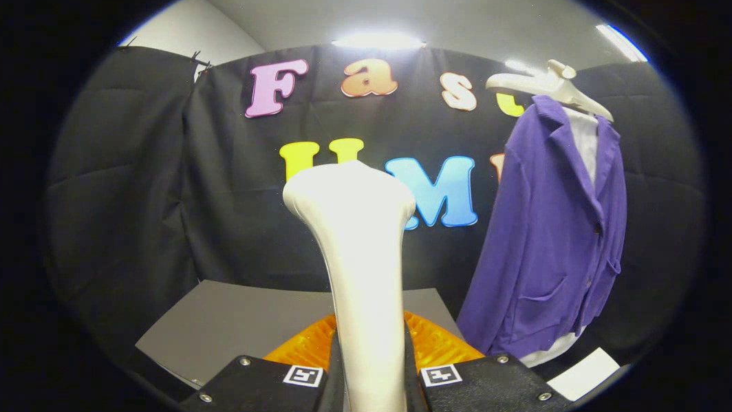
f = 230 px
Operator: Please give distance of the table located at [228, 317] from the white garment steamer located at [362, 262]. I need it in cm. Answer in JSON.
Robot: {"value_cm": 36.8}
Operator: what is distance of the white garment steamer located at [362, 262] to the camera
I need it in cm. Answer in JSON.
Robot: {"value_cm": 11.4}
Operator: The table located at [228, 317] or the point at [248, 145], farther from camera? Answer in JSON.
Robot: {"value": "point at [248, 145]"}
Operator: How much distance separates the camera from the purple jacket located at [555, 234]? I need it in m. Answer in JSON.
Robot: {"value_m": 0.270}
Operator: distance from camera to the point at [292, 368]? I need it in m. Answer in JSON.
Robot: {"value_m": 0.061}
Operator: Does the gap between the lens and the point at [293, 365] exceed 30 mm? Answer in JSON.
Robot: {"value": true}
